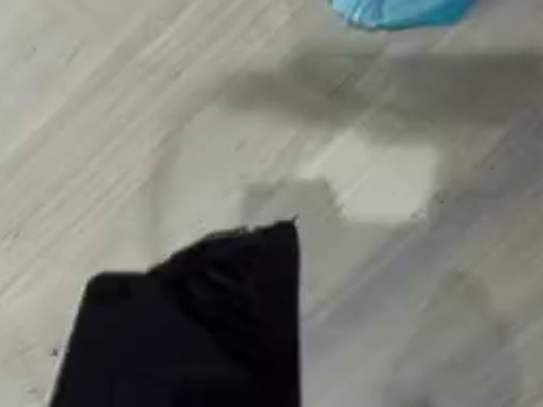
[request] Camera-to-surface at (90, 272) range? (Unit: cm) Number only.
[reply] 34.0
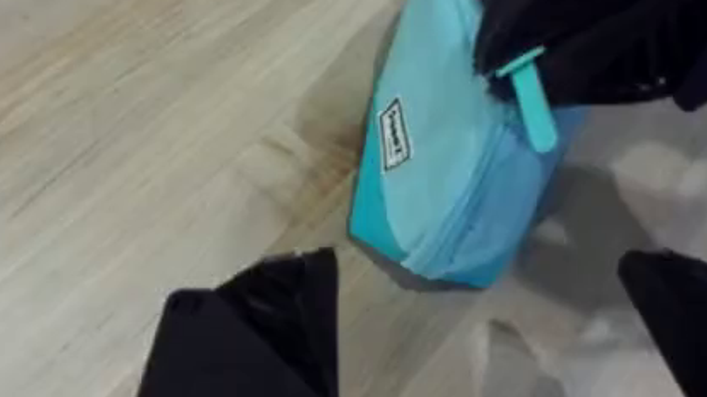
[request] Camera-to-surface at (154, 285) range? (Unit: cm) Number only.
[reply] 27.8
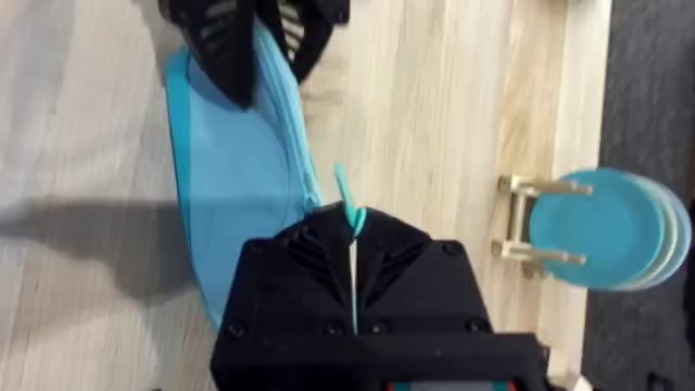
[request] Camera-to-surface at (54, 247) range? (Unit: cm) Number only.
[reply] 23.1
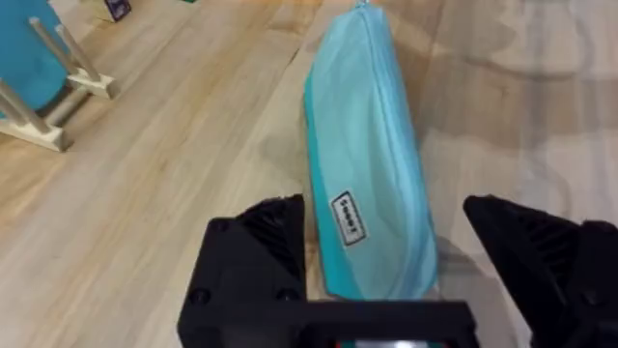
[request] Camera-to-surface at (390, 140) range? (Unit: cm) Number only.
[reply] 19.6
